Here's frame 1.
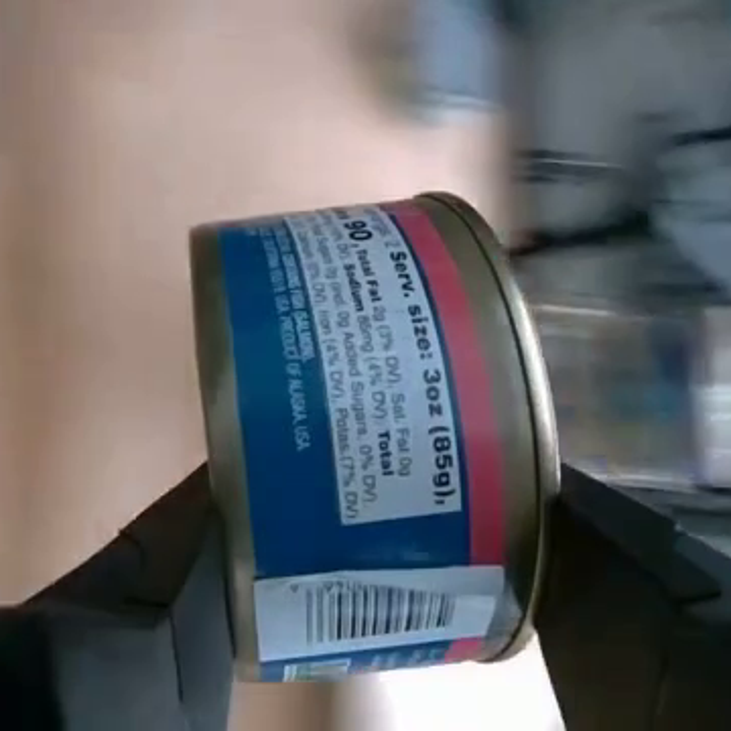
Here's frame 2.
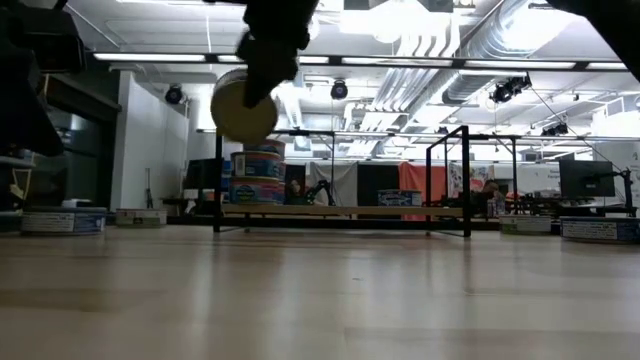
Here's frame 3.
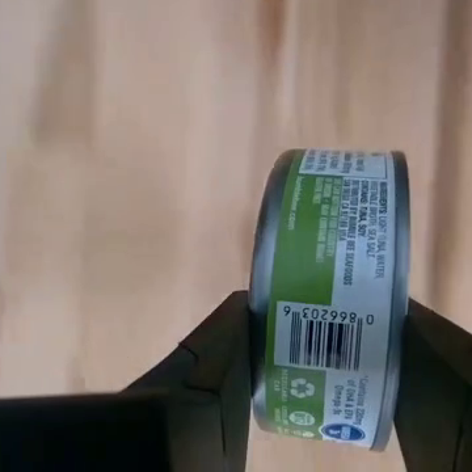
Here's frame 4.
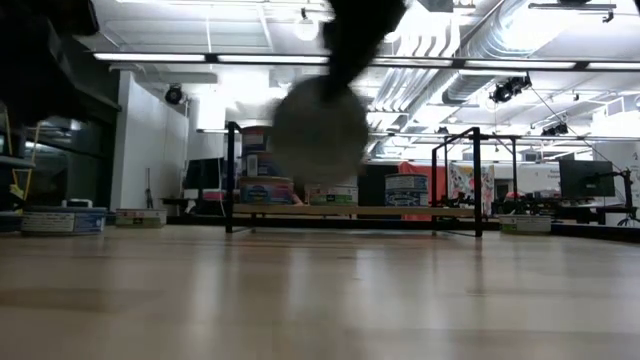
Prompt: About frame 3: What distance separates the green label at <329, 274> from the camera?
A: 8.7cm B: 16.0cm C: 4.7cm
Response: A: 8.7cm

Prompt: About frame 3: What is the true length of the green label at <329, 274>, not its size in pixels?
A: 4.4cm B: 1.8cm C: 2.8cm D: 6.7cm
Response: D: 6.7cm

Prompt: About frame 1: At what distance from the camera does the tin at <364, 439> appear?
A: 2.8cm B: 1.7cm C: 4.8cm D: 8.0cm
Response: D: 8.0cm

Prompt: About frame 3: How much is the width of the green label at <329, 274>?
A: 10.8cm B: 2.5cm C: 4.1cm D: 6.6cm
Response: B: 2.5cm

